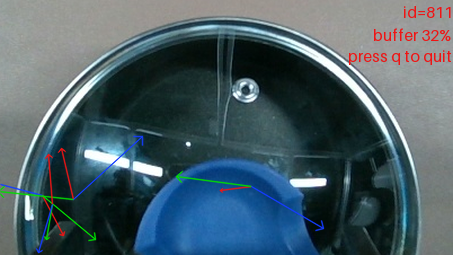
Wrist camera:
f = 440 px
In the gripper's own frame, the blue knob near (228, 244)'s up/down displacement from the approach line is 16 mm up.
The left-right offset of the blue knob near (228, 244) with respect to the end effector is 7 mm right.
